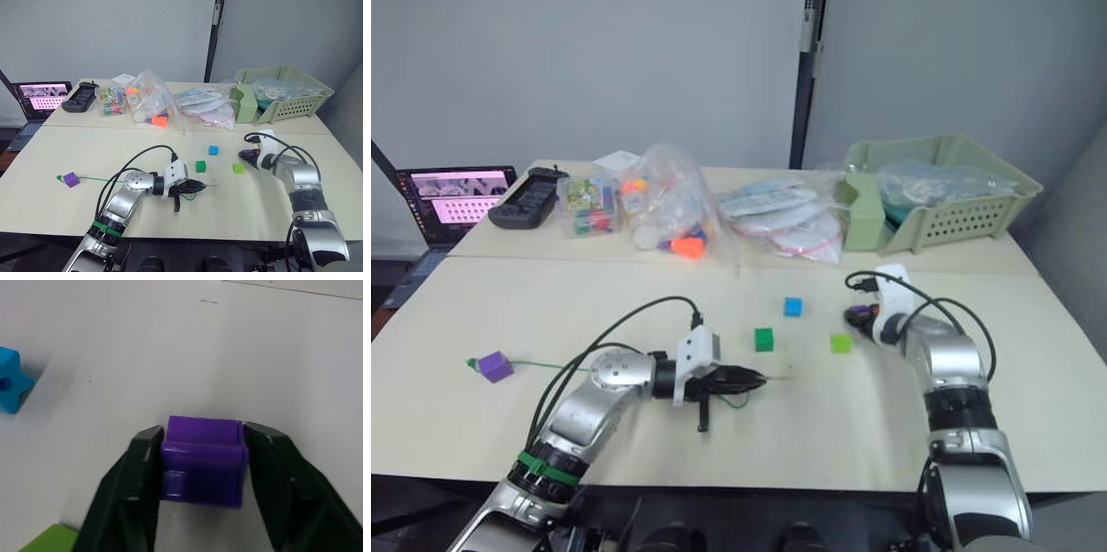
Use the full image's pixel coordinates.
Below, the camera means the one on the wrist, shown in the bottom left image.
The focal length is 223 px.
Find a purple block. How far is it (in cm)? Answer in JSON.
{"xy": [203, 460], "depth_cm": 7.6}
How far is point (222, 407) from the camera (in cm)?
11.5
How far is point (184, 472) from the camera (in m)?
0.08
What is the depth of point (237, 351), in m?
0.13
